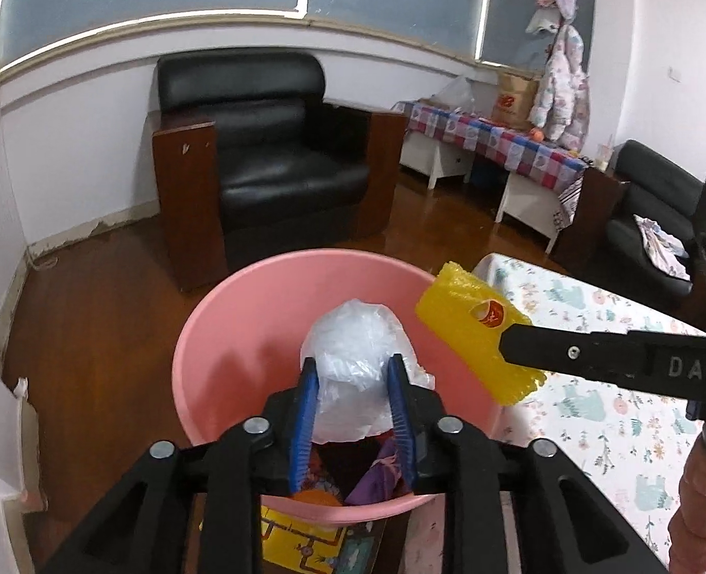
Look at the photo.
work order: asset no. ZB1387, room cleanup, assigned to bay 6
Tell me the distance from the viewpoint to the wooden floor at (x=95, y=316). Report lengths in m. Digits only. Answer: 0.809
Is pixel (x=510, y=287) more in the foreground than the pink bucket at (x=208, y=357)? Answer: No.
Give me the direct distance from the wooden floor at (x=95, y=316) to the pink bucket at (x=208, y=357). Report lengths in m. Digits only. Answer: 0.971
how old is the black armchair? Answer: can't tell from the photo
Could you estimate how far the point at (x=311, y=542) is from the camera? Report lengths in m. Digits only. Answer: 0.272
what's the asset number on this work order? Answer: ZB1387
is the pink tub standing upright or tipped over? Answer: standing upright
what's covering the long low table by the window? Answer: a checked cloth
